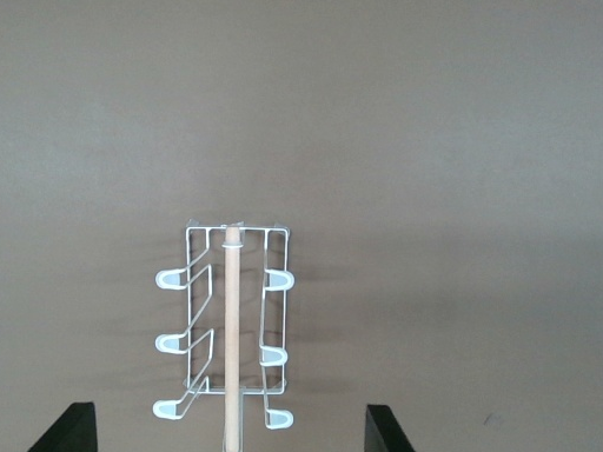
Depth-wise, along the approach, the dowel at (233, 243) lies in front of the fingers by 27.1 centimetres.
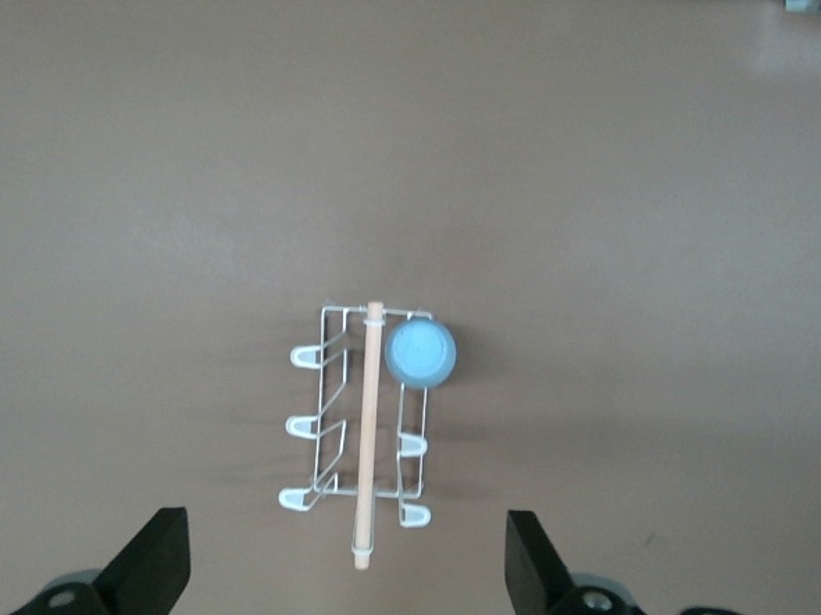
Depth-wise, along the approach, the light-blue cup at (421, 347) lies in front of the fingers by 34.0 centimetres.
